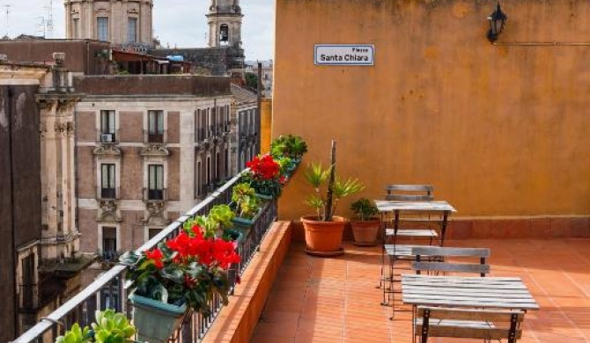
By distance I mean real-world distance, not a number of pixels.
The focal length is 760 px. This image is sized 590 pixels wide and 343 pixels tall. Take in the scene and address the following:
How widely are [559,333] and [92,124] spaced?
2782cm

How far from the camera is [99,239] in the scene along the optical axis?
3147 cm

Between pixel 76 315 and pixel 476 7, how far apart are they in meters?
7.17

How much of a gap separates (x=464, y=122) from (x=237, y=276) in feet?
16.5

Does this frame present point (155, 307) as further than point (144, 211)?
No

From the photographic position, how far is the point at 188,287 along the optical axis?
127 inches

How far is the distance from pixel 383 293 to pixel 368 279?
0.58 metres

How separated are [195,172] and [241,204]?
1045 inches

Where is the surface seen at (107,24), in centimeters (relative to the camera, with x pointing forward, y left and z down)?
(6300, 1541, -1215)

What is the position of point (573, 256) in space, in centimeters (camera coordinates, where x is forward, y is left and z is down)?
(809, -295, 90)

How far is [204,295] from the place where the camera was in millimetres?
3248

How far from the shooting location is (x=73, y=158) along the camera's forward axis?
27.0m

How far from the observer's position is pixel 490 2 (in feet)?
29.3

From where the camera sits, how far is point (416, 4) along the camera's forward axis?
29.2 ft

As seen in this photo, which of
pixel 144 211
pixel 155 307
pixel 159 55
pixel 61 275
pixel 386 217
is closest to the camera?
pixel 155 307

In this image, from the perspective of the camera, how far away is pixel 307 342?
210 inches

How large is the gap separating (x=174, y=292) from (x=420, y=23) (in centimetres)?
648

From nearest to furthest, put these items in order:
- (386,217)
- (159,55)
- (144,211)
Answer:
1. (386,217)
2. (144,211)
3. (159,55)

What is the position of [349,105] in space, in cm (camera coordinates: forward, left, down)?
(900, -64, -78)

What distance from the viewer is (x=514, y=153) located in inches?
358

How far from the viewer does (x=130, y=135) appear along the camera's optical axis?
3097 centimetres

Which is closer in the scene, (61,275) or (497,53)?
(497,53)

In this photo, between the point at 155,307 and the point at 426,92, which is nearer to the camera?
the point at 155,307
